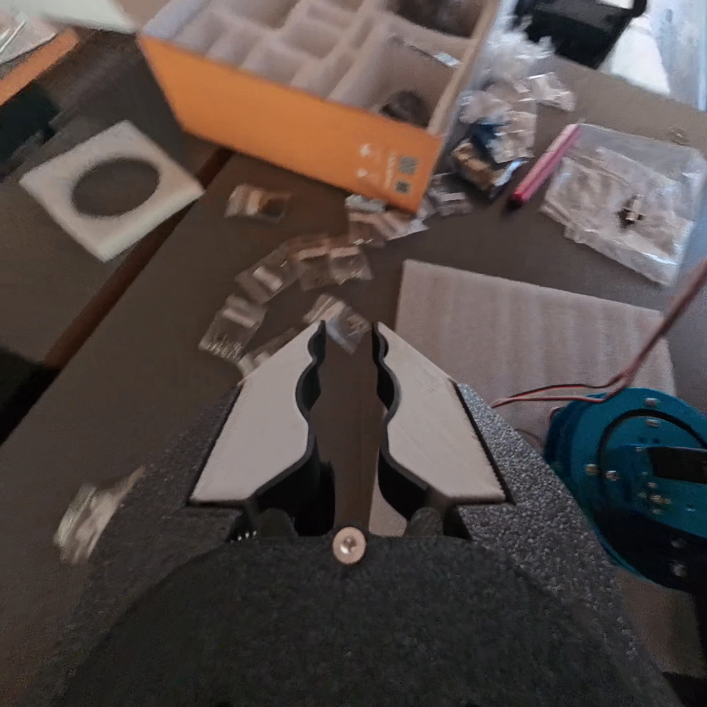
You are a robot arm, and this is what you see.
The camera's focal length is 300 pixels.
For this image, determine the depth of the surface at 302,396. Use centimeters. 9.2
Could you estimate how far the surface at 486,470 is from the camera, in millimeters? 69
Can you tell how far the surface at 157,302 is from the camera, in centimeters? 27.6
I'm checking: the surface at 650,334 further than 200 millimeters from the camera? yes
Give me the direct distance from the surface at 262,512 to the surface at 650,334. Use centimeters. 41.8
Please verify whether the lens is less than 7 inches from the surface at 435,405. yes
